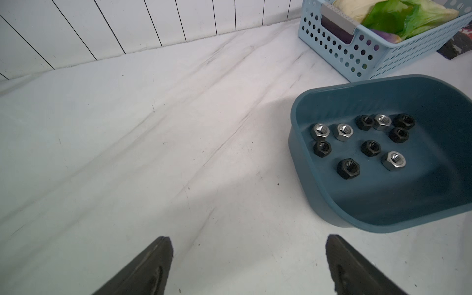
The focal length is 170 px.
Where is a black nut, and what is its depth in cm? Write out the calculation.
Pixel: (348, 166)
Edge pixels: (337, 172), (358, 165)
Span in the image = sqrt((358 - 337)^2 + (172 - 165)^2) = 22 px
Physical span ≈ 2.8 cm
Depth = focal length * physical span / span in the image = 170 * 2.8 / 22 = 21.6 cm
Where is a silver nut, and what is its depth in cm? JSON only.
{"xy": [394, 161], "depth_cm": 23.3}
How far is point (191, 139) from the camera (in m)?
0.241
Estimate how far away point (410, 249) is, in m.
0.187
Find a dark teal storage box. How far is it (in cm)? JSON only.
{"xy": [386, 201], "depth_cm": 21.0}
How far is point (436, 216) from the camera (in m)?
0.143
